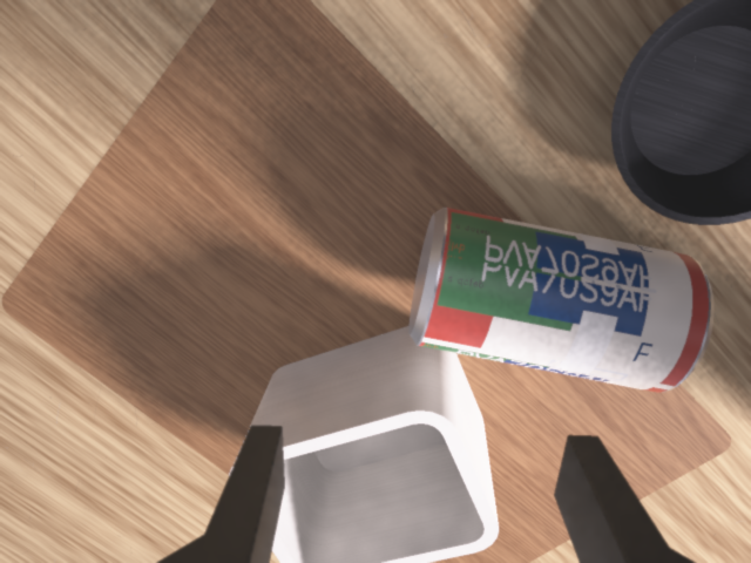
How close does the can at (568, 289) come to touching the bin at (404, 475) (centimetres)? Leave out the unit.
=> 1.0
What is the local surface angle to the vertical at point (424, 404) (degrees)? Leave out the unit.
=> 0
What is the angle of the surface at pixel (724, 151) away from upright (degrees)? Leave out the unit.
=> 90
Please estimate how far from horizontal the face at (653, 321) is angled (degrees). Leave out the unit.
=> 23
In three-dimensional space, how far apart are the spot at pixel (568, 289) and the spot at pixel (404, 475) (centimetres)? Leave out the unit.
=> 16.5
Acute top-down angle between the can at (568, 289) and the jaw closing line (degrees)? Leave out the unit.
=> 8
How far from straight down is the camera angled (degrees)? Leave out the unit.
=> 25
